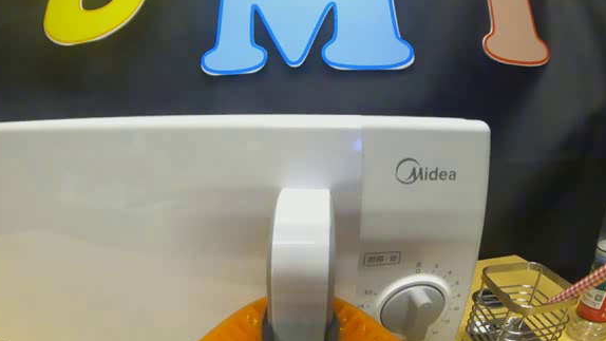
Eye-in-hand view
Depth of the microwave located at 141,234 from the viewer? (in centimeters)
15.3 cm.
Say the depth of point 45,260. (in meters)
0.156 m.
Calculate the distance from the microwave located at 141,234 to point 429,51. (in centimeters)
49.1 cm.
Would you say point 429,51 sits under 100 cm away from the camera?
Yep.
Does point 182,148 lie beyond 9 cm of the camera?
Yep.
